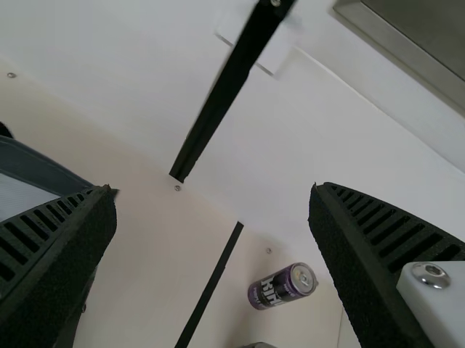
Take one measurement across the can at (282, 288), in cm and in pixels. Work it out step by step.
Real size ≈ 5.3 cm
Edges: (275, 273), (288, 302)
Apparent size = √((288 - 275)² + (302 - 273)²) = 32 px
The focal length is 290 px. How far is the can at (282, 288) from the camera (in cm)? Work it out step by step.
Distance = focal length × real size / apparent size = 290 × 5.3 / 32 = 48.0 cm
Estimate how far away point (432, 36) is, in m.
0.43
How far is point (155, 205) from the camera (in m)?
0.60
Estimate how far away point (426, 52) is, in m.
0.45
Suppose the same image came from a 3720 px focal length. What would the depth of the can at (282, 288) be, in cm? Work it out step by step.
Distance = focal length × real size / apparent size = 3720 × 5.3 / 32 = 616.1 cm
